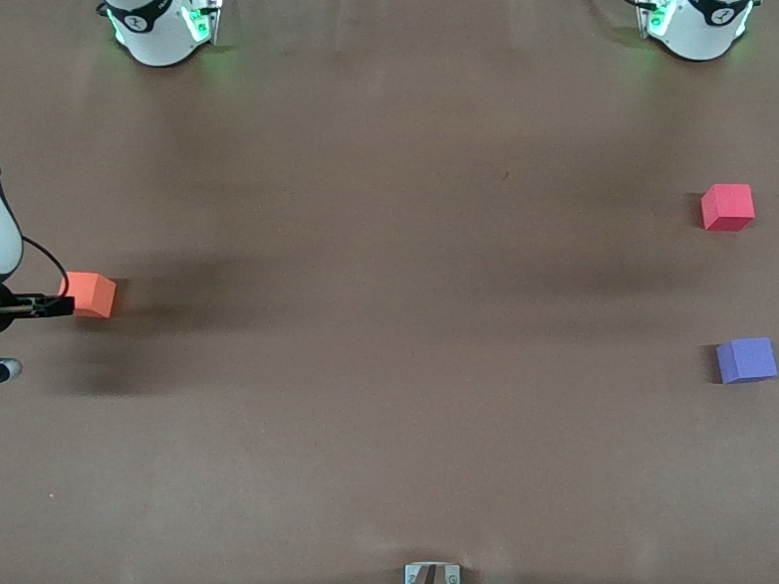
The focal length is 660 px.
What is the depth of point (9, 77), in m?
1.289
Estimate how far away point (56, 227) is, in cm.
117.3
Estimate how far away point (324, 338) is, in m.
1.099
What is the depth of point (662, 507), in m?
0.989
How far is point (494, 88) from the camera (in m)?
1.254
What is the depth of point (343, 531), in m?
0.994
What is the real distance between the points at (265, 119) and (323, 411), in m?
0.560
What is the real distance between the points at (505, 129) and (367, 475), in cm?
66.4
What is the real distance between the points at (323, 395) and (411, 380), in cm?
14.5
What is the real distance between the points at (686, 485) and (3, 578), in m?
1.031
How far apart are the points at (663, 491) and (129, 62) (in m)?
1.245
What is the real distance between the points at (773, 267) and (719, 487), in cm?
39.0
